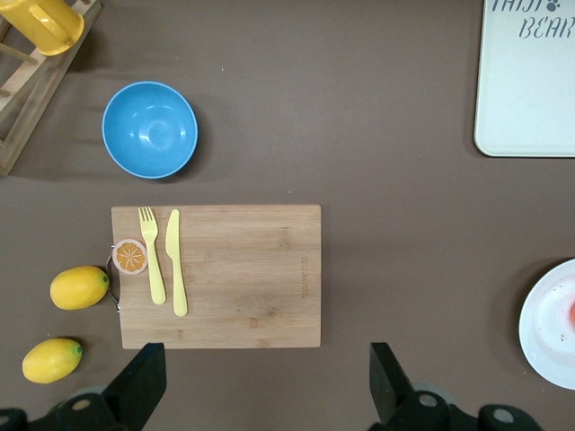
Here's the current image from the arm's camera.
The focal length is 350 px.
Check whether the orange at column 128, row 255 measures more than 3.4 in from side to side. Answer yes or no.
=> No.
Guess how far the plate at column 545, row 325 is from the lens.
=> 22.8 in.
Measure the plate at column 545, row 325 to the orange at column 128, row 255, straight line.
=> 27.4 in.
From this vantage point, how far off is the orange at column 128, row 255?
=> 21.7 in.
